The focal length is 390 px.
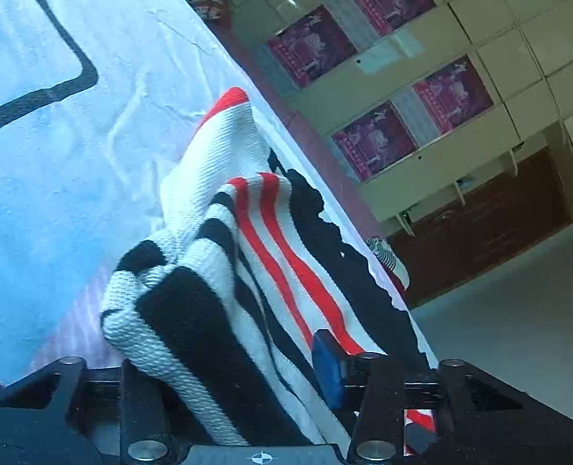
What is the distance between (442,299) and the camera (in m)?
3.544

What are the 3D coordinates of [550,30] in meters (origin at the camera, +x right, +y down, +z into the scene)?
(1.795, -1.370, 1.926)

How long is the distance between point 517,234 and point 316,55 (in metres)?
2.379

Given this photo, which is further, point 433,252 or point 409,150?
point 433,252

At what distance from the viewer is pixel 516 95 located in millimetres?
2197

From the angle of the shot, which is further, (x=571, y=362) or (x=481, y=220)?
(x=481, y=220)

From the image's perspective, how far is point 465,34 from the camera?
2.078m

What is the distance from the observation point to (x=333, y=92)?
2.386m

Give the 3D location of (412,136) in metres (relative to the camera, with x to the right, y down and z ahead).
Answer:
(0.836, -0.639, 2.454)

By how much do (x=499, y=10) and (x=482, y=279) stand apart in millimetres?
2411

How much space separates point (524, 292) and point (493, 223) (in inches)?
26.97

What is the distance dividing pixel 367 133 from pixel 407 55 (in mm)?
586

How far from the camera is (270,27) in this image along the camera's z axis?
2227mm

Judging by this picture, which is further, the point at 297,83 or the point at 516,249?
the point at 516,249

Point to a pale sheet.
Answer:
[2, 197]

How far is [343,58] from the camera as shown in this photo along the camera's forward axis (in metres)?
2.275

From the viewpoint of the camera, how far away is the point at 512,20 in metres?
1.962

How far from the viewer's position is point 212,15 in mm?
1465
